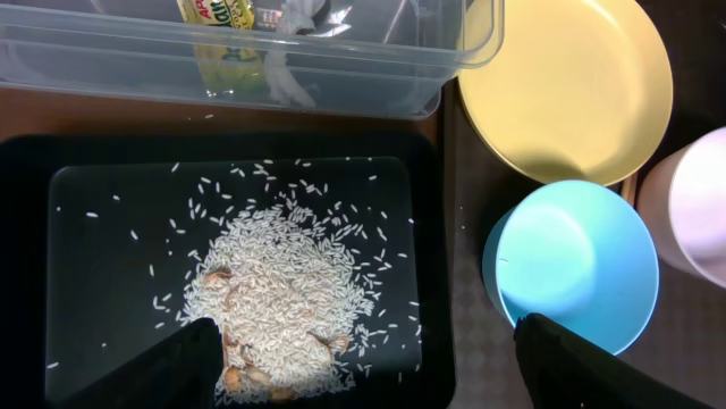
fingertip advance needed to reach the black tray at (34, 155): 5.7 inches
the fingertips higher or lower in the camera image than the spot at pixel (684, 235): lower
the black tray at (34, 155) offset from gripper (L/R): 8.0 inches to the left
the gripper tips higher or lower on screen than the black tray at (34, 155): lower
